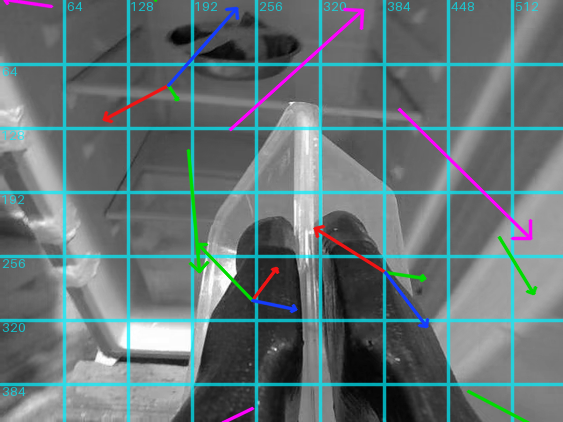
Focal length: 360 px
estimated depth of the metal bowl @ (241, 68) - 0.400 m
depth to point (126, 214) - 0.492 m
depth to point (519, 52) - 0.259 m
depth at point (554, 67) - 0.234 m
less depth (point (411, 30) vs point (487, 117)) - point (487, 117)
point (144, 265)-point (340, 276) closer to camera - point (340, 276)
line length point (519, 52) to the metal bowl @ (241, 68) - 0.265 m
